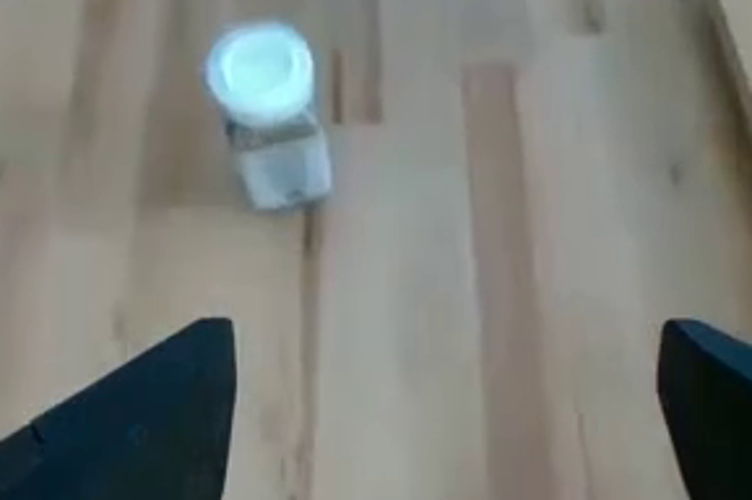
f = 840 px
- need width of the white-capped spice jar located at column 261, row 63
- 3.7 cm
- Estimate the camera's range to the white-capped spice jar located at column 261, row 63.
- 35.2 cm
